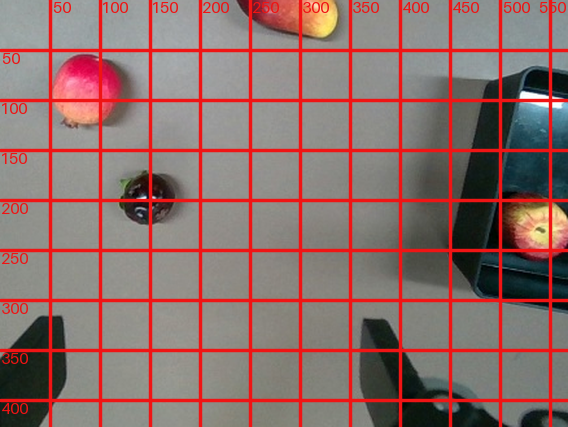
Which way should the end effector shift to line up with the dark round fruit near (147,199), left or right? left
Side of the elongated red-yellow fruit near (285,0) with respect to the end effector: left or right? right
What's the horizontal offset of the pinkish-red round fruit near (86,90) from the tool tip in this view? 6.4 in to the left
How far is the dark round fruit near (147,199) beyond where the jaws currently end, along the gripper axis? 16.1 in
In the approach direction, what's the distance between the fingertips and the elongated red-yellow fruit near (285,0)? 15.4 in
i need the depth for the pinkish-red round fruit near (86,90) 21.5 in
